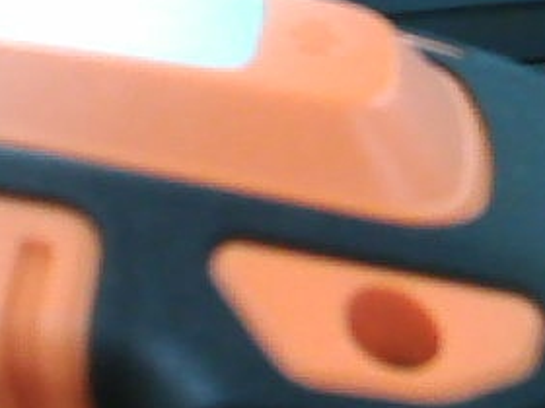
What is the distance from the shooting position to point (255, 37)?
0.080 metres

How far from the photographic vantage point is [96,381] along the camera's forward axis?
0.201 ft

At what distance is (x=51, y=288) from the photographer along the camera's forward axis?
0.204 feet

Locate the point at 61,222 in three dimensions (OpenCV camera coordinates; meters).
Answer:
(-0.014, 0.001, 0.065)

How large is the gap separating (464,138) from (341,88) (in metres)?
0.011

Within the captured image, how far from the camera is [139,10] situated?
3.21 inches

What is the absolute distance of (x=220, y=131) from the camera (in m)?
0.070

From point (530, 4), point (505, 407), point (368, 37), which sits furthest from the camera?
point (530, 4)

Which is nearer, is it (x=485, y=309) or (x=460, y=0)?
(x=485, y=309)

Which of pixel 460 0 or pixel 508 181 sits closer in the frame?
pixel 508 181

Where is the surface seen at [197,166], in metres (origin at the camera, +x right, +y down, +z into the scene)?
(-0.005, -0.003, 0.068)

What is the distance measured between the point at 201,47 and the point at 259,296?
2.4 centimetres

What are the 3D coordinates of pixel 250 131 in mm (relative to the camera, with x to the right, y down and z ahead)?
(-2, -5, 71)

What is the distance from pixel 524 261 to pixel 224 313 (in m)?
0.022

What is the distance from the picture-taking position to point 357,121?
0.238ft

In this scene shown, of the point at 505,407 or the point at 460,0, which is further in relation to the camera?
the point at 460,0

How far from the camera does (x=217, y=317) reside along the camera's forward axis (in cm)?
6.2

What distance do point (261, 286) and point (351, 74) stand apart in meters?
0.022

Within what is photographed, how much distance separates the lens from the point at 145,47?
0.076 meters

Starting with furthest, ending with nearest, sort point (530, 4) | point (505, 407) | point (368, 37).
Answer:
point (530, 4), point (368, 37), point (505, 407)

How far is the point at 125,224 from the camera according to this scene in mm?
65

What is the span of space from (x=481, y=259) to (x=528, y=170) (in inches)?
0.44
